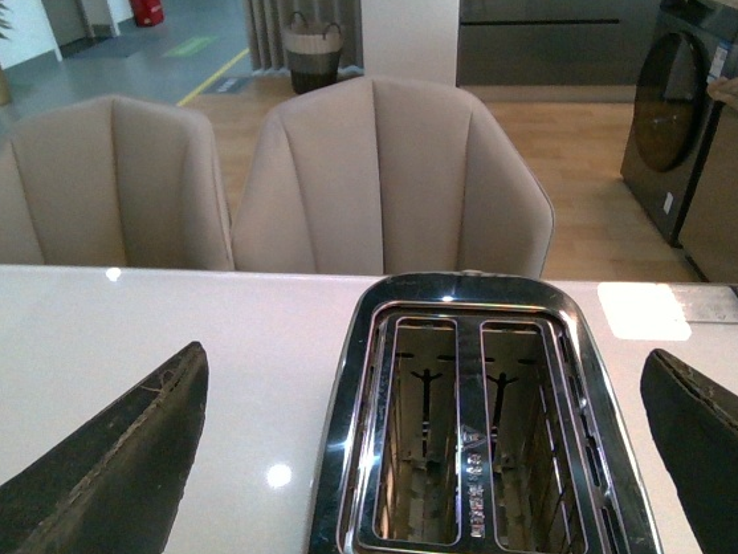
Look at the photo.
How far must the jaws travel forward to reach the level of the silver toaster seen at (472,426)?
I'd say 4.3 in.
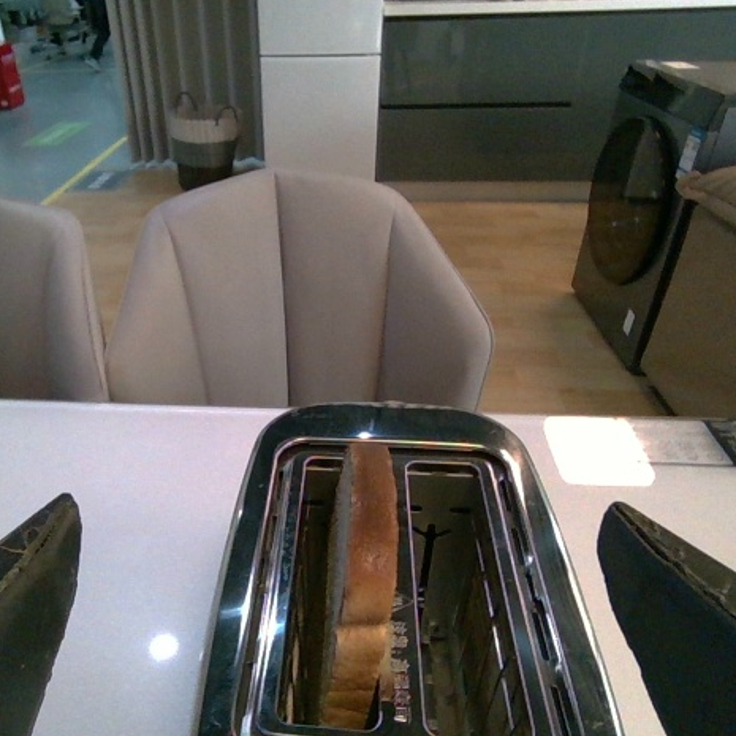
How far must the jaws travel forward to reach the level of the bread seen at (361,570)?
I'd say 3.3 in.
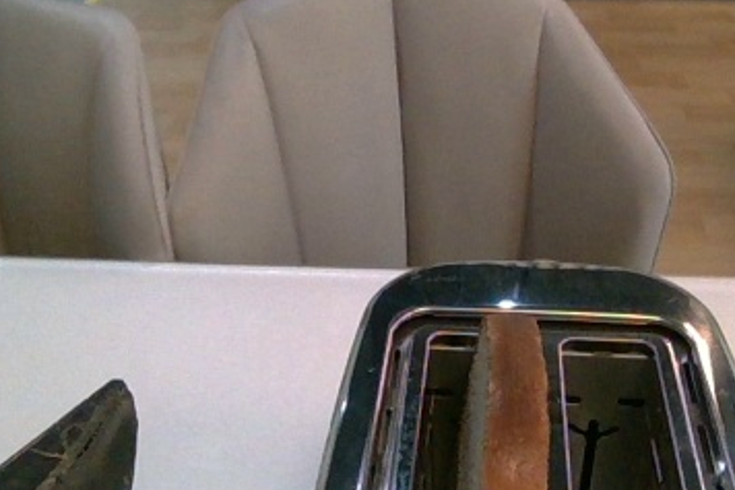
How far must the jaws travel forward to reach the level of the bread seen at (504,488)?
I'd say 3.3 in.
